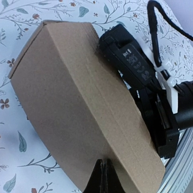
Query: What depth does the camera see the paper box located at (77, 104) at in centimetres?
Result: 9.0 cm or so.
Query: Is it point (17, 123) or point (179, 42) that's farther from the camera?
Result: Point (179, 42) is the farther one.
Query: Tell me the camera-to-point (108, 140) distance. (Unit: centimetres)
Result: That's 8.8 cm.
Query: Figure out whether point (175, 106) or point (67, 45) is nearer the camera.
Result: That's point (67, 45).
